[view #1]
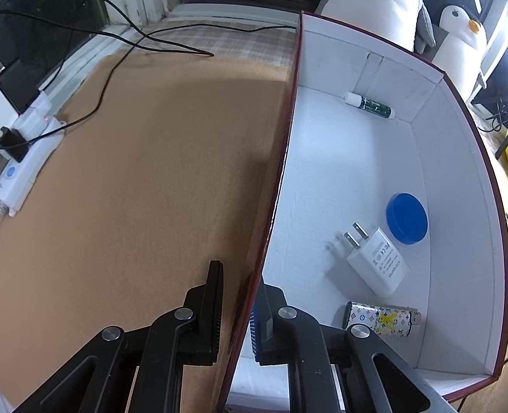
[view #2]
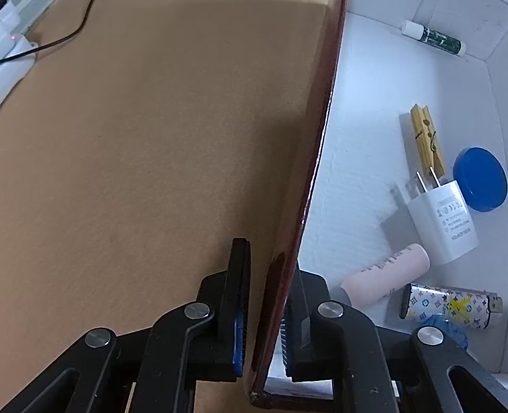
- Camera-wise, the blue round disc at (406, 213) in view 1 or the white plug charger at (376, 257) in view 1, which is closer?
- the white plug charger
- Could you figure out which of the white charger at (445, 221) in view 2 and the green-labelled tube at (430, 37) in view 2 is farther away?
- the green-labelled tube
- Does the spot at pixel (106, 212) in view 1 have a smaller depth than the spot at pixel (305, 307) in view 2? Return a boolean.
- false
